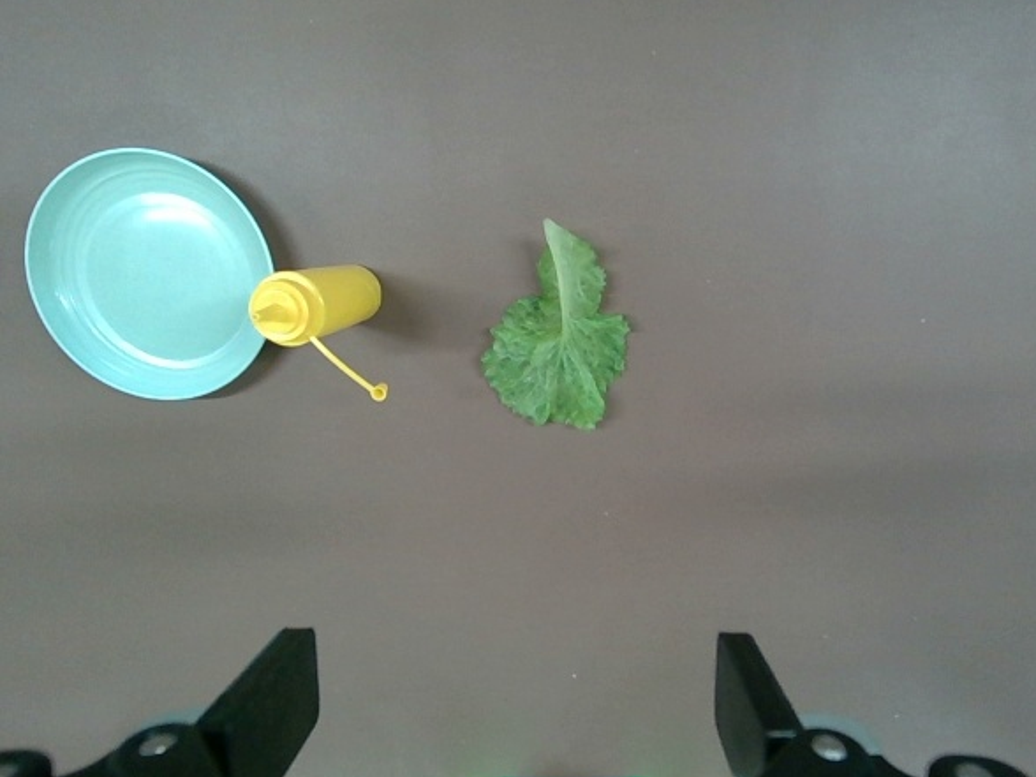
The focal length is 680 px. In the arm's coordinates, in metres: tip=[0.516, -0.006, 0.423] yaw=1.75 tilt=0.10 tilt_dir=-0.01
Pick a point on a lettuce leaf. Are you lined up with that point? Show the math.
Lettuce leaf: at (554, 362)
Going straight down, the gripper lands at: (558, 368)
Error right in the image ≈ -0.003 m
Error up in the image ≈ 0.005 m
Image right, in the arm's axes = (cos(yaw), sin(yaw)) = (cos(1.75), sin(1.75)) = (-0.178, 0.984)
Image up, in the arm's axes = (-sin(yaw), cos(yaw)) = (-0.984, -0.178)
Move = error right × image right + error up × image up = -0.003 × (-0.178, 0.984) + 0.005 × (-0.984, -0.178) = (-0.004, -0.004) m
Goal = tip + move = (0.516, -0.006) + (-0.004, -0.004) = (0.512, -0.010) m
Length of the move = √((-0.004)² + (-0.004)²) = 0.006 m
Lined up (within 0.02 m)? 0.006 < 0.02, so yes
